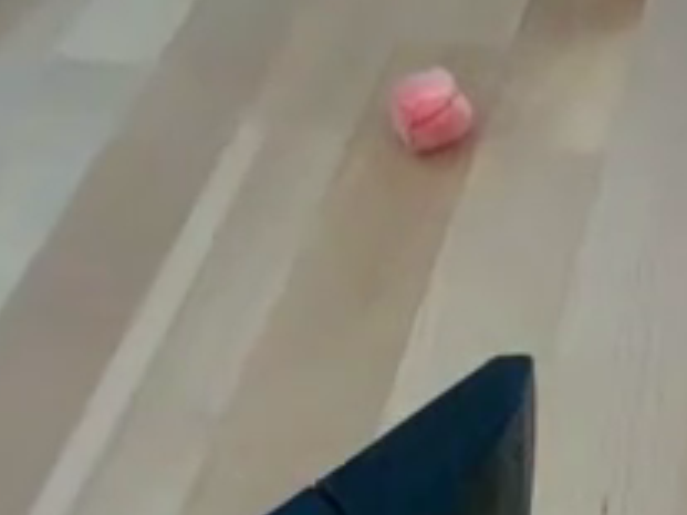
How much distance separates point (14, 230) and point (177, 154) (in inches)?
2.43

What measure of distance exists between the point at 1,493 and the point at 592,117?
0.23m

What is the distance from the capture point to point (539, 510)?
0.31 meters

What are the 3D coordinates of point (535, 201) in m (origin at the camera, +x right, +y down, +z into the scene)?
(0.068, -0.020, 0.377)

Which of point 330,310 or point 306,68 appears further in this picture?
point 306,68

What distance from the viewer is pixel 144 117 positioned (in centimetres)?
44.8

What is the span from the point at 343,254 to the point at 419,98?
62 millimetres

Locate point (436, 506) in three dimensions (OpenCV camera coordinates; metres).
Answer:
(0.006, 0.017, 0.073)

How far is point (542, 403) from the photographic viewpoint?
0.33 meters

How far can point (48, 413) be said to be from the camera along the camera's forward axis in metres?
0.38

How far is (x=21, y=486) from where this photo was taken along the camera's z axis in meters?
0.36

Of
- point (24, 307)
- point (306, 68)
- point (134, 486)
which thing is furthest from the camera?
point (306, 68)

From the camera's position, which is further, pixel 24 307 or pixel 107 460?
pixel 24 307

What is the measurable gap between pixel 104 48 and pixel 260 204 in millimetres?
119

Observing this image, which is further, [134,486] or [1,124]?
[1,124]

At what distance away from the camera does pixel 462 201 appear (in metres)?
0.39

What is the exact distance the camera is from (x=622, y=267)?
1.156ft

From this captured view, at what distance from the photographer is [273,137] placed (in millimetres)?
426

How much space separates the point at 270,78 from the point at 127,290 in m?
0.10

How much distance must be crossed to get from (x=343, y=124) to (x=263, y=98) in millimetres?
37

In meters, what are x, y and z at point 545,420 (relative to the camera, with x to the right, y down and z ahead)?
(0.062, 0.050, 0.328)

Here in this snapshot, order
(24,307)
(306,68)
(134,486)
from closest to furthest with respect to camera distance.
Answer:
(134,486)
(24,307)
(306,68)

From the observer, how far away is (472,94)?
41.6 cm
